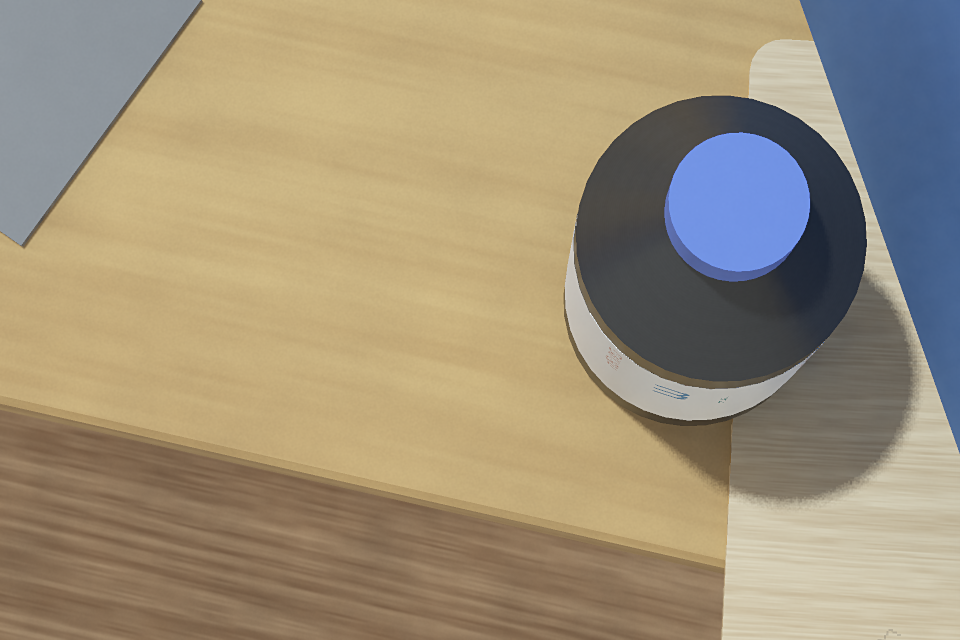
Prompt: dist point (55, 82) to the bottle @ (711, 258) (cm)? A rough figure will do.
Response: I'd say 22cm.

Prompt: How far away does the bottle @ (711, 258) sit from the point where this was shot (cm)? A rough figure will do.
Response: 53cm from the camera.

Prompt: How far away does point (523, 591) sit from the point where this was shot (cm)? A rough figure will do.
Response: Close to 154cm.

